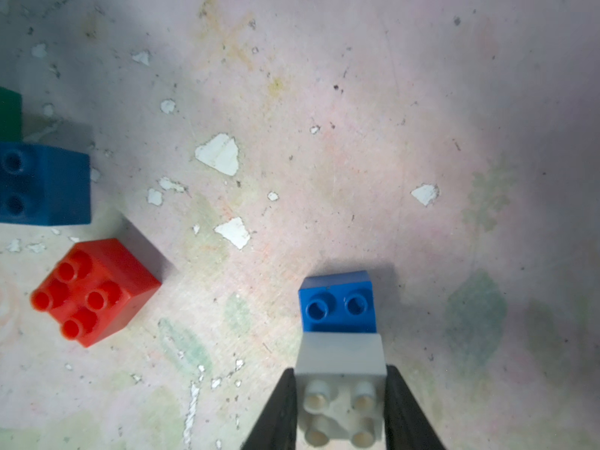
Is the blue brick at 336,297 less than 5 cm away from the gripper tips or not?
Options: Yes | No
Yes

